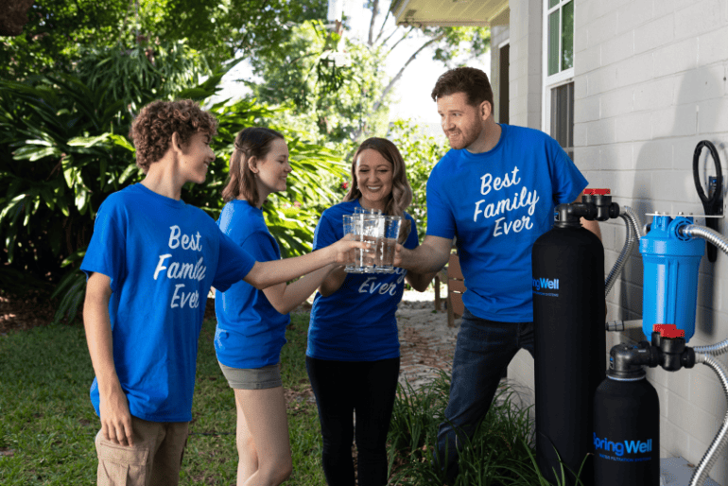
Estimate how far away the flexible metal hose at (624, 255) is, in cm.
263.3
